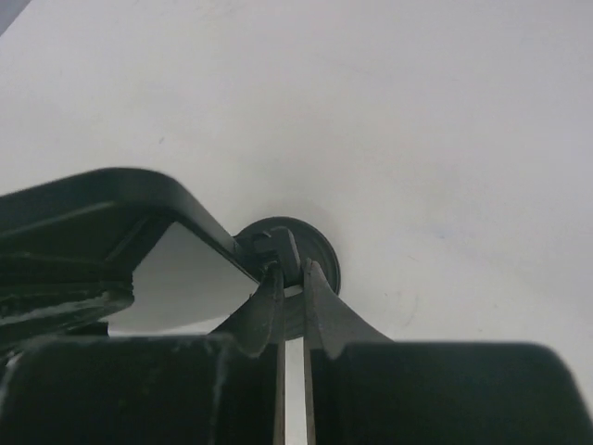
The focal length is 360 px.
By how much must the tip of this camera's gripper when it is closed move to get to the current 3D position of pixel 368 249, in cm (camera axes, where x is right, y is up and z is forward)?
(7.0, -0.4, 20.1)

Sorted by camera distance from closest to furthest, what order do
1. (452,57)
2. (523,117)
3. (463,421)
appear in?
(463,421) < (523,117) < (452,57)

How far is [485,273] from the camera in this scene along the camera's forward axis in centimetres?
33.5

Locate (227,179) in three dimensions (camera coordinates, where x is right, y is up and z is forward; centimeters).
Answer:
(-7.5, 5.1, 38.6)

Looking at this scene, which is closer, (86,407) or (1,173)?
(86,407)

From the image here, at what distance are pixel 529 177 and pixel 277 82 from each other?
0.940 feet

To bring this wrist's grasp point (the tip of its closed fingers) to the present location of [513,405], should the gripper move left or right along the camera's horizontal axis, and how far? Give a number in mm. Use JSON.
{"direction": "right", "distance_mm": 19}

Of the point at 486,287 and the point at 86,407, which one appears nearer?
the point at 86,407

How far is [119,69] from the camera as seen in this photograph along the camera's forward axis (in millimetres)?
444

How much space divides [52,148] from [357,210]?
1.179 feet

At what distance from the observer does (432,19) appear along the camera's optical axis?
42.4cm

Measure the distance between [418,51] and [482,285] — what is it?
26.9 cm

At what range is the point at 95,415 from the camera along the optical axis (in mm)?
30

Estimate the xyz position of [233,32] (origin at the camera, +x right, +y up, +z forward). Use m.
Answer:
(-0.079, 0.241, 0.445)

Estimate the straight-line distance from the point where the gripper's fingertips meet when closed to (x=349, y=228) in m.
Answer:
0.216

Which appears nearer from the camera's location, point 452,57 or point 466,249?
point 466,249

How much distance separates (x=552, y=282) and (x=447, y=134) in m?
0.173

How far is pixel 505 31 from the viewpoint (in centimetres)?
41.0

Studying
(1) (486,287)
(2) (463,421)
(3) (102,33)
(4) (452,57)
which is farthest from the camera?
(3) (102,33)

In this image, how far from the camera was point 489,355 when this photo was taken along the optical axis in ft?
0.106

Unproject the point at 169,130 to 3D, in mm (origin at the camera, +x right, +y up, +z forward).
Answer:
(-147, 111, 411)

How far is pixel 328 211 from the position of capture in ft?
1.198

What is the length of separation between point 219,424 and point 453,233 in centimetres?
34.9

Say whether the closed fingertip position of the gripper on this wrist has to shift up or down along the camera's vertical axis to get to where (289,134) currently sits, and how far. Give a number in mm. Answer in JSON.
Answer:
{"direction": "up", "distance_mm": 119}

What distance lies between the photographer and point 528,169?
35.9cm

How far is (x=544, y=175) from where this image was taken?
1.168 feet

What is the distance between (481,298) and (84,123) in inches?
18.51
